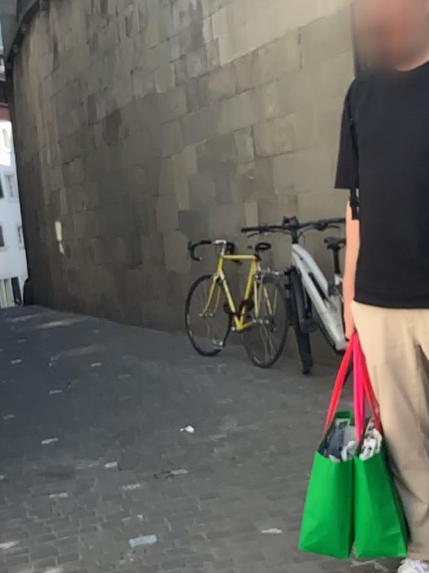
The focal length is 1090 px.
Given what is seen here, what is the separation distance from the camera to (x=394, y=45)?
3023 mm

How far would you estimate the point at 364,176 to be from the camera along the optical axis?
3.09 meters

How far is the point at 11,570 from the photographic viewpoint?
408 centimetres

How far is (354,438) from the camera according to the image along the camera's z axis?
326 cm
